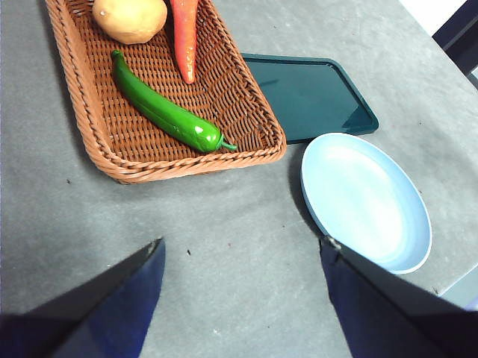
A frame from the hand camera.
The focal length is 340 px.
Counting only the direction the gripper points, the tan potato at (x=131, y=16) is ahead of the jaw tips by 11.5 inches.
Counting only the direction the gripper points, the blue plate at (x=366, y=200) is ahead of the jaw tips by 12.4 inches.
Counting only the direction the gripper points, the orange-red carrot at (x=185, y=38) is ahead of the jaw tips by 13.0 inches.
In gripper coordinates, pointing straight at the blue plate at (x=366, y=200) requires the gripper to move down.
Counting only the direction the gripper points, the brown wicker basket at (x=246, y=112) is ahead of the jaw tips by 11.0 inches.
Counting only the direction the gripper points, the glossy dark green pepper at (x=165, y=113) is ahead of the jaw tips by 9.2 inches.
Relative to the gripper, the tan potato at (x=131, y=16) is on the left.
